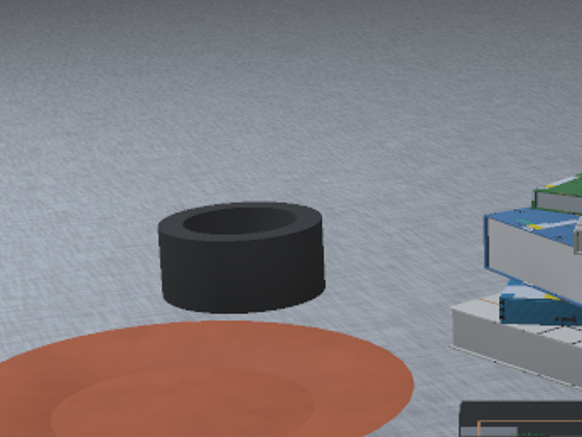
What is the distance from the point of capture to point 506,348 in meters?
0.929

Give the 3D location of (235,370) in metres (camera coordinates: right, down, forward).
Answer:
(-0.031, 0.086, 0.932)

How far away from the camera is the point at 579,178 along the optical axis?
943 millimetres

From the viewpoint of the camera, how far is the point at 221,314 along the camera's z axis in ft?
3.454

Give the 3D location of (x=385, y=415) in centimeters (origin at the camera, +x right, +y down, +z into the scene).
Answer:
(4.6, 9.7, 82.0)

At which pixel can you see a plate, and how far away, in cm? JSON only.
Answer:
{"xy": [181, 399], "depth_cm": 88.9}

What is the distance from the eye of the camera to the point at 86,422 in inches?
33.86

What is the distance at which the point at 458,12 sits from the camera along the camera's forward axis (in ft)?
8.325

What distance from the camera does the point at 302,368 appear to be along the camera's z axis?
91.9 cm

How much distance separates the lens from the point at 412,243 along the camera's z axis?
1202mm

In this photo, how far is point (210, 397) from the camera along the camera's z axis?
890 millimetres
